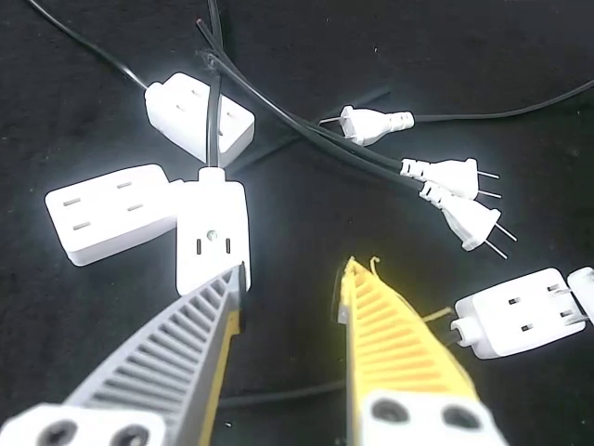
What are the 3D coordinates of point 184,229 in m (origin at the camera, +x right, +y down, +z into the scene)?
(-0.042, 0.005, 0.173)

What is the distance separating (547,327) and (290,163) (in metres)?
0.14

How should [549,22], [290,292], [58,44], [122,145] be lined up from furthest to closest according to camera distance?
[549,22], [58,44], [122,145], [290,292]

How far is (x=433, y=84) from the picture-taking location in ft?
0.84

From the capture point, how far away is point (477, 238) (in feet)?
0.66

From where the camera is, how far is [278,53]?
0.832 feet

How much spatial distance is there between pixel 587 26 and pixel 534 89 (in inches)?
3.61

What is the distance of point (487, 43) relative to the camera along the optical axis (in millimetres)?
280

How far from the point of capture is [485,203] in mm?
224

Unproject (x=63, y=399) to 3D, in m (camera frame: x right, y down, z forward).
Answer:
(-0.084, 0.069, 0.160)

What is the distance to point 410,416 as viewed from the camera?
74 millimetres

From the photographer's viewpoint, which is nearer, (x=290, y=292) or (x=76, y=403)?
(x=76, y=403)

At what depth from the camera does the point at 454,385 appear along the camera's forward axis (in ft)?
0.28

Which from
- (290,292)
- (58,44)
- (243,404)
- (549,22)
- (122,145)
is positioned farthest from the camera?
(549,22)

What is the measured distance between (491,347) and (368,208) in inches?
3.22

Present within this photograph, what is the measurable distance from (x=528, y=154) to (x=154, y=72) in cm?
21.6

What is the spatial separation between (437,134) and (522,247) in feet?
0.25

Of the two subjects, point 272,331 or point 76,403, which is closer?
point 76,403

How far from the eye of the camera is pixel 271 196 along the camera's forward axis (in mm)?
210

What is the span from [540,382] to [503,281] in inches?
1.82

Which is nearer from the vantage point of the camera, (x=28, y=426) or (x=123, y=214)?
(x=28, y=426)

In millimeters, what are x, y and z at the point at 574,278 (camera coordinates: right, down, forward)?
(127, 28, 188)

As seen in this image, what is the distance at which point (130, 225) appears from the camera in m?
0.17
